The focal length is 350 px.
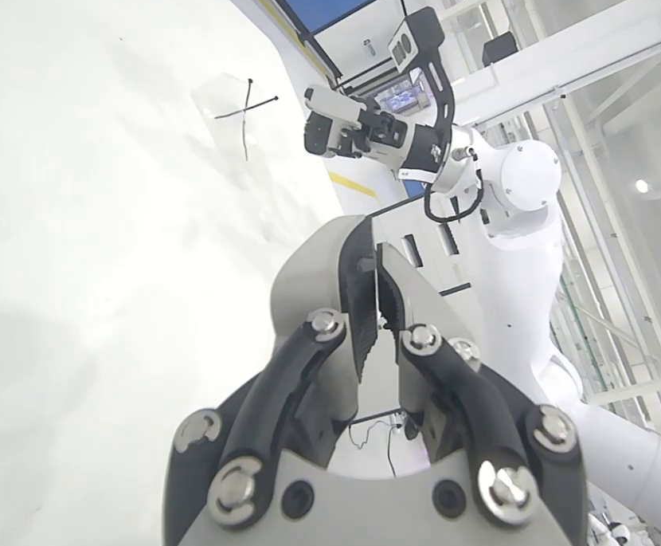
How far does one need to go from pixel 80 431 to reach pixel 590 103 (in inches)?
188.65

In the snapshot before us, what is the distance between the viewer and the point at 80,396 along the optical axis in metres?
0.208

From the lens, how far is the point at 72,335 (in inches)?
8.39

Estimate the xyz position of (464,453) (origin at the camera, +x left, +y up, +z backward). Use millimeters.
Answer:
(-26, -33, -69)

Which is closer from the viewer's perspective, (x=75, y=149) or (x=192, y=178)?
(x=75, y=149)

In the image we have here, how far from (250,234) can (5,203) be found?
0.206 meters

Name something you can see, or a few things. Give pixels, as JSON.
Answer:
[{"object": "zip tie", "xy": [246, 108]}]

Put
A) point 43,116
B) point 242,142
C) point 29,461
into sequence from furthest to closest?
point 242,142 > point 43,116 > point 29,461

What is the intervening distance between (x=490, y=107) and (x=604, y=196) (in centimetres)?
203.1

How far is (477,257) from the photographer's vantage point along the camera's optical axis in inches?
15.55

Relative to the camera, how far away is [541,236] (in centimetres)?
36.2

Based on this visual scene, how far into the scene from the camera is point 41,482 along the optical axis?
0.608 ft

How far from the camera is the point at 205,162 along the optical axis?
1.171 feet

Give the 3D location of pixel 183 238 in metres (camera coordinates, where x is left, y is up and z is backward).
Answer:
(0.116, 0.031, -0.303)

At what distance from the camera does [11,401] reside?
0.184 m

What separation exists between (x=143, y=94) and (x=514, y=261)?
0.396m

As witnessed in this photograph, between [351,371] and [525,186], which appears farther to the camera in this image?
[525,186]

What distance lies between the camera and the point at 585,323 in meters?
4.138
